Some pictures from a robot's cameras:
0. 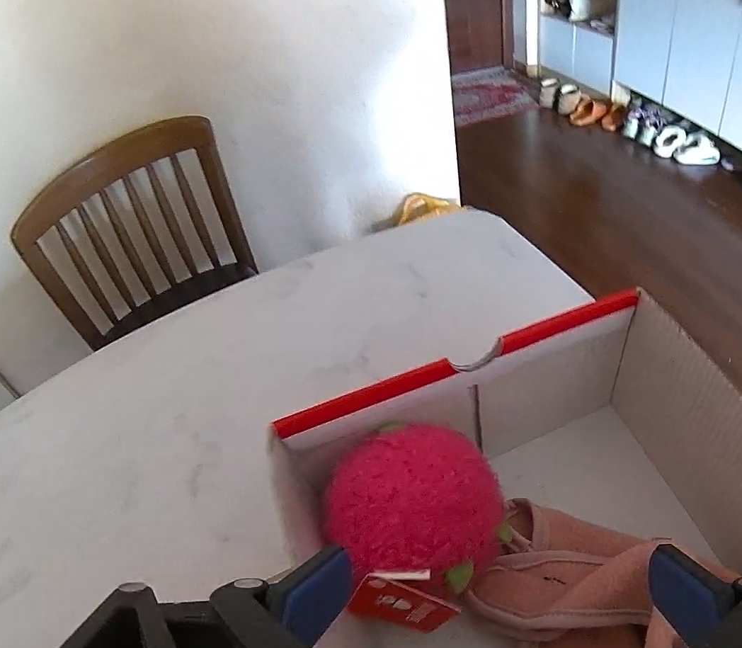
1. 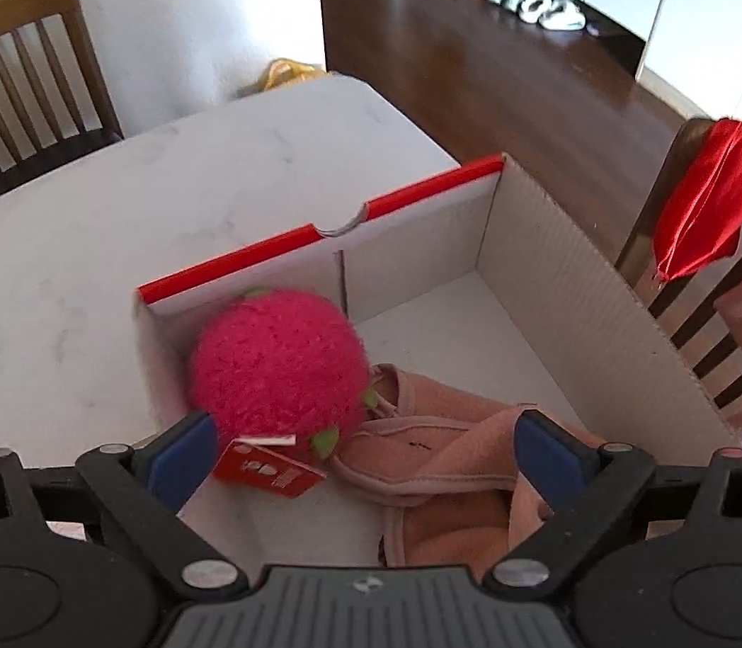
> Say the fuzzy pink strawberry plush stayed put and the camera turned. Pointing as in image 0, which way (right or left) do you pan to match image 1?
Right.
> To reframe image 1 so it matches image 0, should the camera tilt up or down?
Up.
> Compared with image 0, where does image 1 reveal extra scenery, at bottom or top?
Bottom.
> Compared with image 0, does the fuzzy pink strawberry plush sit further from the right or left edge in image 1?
Right.
